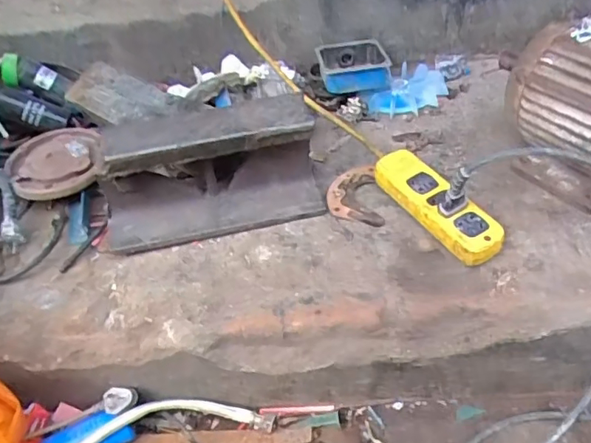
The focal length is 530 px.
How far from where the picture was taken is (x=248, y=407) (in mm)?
684

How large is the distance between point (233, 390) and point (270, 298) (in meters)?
0.125

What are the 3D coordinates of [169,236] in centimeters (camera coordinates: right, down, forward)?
(-16.3, 2.0, 69.6)

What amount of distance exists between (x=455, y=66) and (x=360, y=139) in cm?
26.0

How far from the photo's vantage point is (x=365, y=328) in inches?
24.11

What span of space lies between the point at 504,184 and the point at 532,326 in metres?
0.208

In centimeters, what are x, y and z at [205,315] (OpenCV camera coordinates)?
(-10.5, 11.0, 62.8)

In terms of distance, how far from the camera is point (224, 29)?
0.910 m

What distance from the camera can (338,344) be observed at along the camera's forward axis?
2.014 ft

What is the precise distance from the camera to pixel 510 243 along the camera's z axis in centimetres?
62.6

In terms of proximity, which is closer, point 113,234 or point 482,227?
point 482,227

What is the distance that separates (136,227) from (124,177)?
0.079 meters

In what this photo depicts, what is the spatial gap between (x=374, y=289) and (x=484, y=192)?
0.209 metres

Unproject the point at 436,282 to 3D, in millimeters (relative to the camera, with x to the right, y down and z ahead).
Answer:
(165, 71, 620)

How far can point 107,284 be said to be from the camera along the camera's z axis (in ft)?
2.196

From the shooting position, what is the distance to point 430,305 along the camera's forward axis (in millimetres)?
611

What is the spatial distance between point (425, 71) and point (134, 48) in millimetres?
529

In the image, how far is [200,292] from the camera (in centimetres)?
64.5

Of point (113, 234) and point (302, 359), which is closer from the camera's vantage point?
point (302, 359)

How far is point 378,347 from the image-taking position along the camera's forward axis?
0.613m
